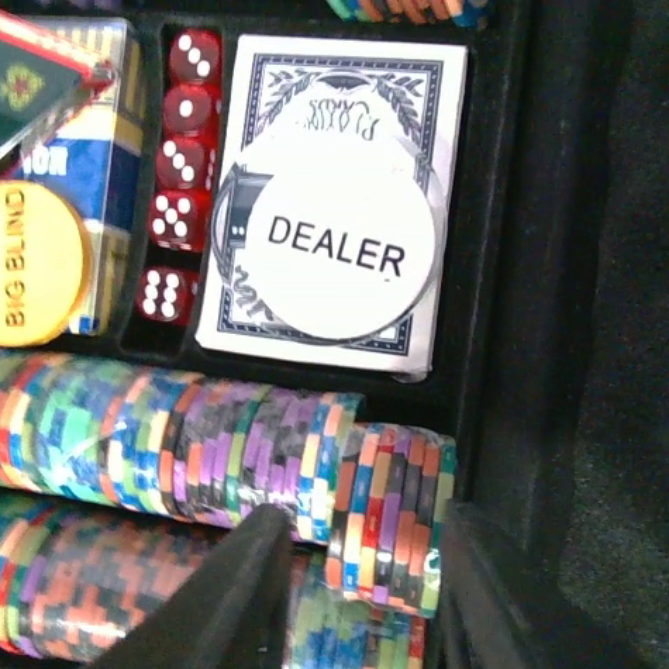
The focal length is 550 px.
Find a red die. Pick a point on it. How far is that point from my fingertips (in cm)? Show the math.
Where the fingertips would meet: pixel (365, 536), depth ≈ 9.5 cm
Red die: pixel (179, 211), depth ≈ 16.1 cm
Forward = object depth - fingertip depth = 16.1 - 9.5 = 6.6 cm
Right of the fingertips ≈ -5.3 cm
Down from the fingertips ≈ -7.1 cm
Straight-line distance = sqrt(forward^2 + right^2 + down^2) = sqrt(6.6^2 + (-5.3)^2 + (-7.1)^2) = 11.0 cm
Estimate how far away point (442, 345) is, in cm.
14.7
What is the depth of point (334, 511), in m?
0.12
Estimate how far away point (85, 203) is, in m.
0.16
